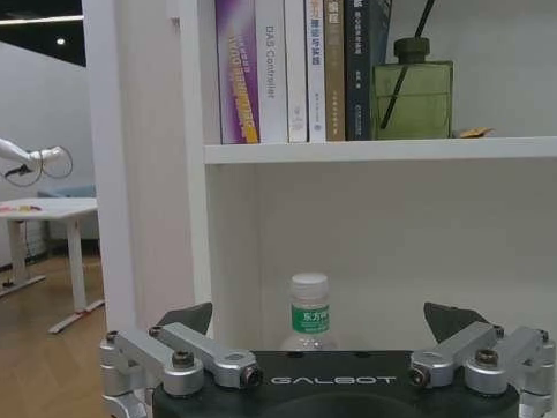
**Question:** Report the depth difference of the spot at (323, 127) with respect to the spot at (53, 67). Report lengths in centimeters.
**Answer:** -412.3 centimetres.

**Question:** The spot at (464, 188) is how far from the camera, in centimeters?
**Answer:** 63.3 centimetres.

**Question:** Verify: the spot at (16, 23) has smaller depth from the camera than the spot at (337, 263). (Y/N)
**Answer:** N.

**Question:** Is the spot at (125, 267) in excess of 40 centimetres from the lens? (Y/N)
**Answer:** Y.

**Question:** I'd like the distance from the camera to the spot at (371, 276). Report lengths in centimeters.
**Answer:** 67.0 centimetres.

